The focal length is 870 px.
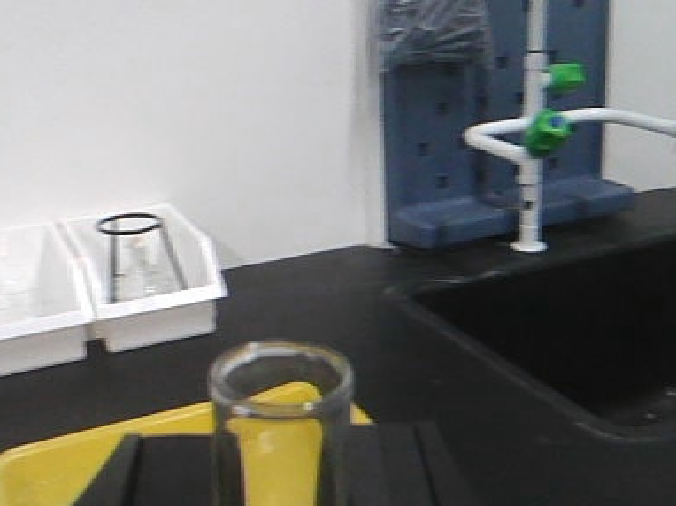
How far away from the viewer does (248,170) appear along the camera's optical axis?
124.6cm

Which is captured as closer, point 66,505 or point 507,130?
point 66,505

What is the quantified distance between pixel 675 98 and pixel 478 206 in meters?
0.444

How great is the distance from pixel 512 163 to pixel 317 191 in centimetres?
32.6

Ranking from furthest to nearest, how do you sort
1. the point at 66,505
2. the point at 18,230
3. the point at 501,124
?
1. the point at 501,124
2. the point at 18,230
3. the point at 66,505

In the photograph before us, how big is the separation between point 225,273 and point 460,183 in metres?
0.400

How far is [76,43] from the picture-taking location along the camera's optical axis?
1092 millimetres

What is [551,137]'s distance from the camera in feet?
3.352

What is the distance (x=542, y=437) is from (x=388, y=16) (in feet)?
2.048

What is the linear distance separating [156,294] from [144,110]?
0.252 meters

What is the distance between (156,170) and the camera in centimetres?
118.5

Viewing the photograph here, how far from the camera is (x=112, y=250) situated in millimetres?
1031

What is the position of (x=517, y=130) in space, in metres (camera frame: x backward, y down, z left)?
(-1.237, -0.170, -0.247)

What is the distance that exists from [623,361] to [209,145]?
70.2cm

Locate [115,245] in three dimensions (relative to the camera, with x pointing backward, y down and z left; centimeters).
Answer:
(-103.9, -1.0, 26.7)

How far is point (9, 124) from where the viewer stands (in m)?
1.082

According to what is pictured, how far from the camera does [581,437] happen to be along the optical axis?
0.816m

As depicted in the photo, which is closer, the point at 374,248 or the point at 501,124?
the point at 501,124

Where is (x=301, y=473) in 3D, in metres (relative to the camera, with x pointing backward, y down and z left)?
(-0.109, 0.028, 0.005)

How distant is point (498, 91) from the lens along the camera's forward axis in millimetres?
1361

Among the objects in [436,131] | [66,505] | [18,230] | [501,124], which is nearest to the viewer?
[66,505]

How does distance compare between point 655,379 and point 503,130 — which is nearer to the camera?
point 503,130

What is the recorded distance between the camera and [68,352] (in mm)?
979
